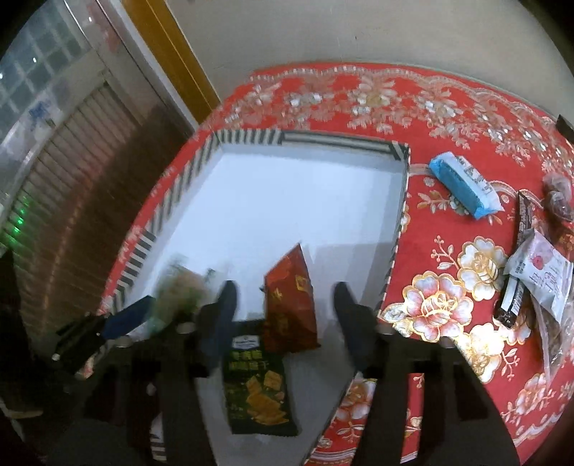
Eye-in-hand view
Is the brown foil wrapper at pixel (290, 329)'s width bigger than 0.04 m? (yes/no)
no
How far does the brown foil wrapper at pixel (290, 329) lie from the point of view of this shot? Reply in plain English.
Maybe 0.119 m.
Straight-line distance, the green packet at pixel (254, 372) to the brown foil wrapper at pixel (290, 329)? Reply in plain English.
That's roughly 0.051 m.
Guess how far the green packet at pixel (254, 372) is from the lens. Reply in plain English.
0.133 m or so.
